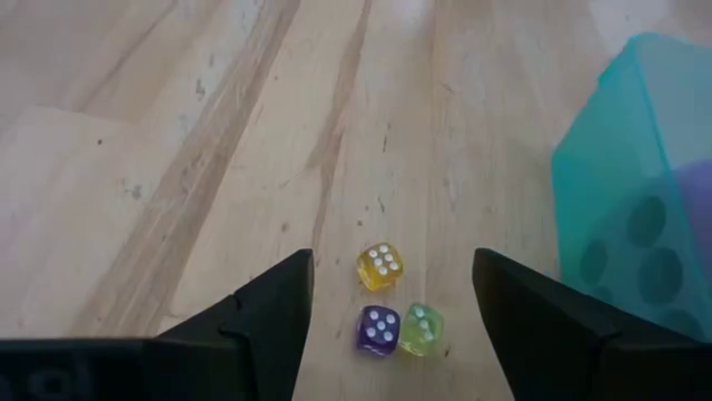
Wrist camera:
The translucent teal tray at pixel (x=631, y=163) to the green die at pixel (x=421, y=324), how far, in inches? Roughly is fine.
4in
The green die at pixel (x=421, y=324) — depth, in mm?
129mm
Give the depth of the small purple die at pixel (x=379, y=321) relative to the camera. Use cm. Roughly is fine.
12cm
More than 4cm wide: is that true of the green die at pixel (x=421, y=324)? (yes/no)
no
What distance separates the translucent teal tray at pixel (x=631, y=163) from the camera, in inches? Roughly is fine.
5in
